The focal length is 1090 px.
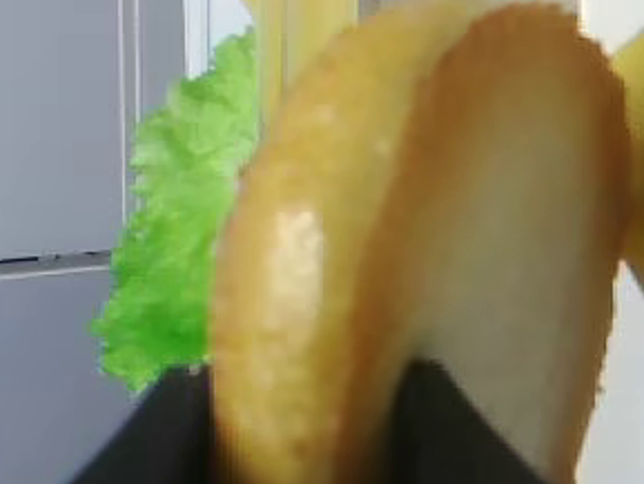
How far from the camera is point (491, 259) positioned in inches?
4.93

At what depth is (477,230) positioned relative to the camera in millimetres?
121

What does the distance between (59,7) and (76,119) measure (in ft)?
0.25

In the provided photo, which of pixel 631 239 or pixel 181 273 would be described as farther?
pixel 181 273

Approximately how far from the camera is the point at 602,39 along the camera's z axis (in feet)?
0.76

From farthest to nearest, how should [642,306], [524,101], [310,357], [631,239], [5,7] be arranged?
[5,7]
[642,306]
[631,239]
[524,101]
[310,357]

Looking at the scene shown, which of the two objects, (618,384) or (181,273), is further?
(181,273)

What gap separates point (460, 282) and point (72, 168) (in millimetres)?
665

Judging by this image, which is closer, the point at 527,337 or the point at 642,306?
the point at 527,337

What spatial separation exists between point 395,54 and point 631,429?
0.15 m

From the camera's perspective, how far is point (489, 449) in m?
0.10

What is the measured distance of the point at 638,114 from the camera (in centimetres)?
16.1

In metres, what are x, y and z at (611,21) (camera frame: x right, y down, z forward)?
(0.060, -0.046, 0.230)

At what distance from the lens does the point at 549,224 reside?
0.14m

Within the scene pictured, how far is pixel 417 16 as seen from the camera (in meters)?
0.11

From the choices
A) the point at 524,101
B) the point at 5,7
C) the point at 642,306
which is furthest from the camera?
the point at 5,7

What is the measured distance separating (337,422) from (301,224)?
1.8 cm

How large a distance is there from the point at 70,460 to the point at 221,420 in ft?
2.39

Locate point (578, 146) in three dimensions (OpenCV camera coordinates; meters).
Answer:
(0.032, -0.012, 0.139)

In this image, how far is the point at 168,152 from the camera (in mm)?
361

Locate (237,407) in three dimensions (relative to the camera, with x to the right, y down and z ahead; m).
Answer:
(-0.008, 0.015, 0.099)

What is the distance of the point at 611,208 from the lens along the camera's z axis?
0.507ft

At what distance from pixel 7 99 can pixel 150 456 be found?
2.198ft
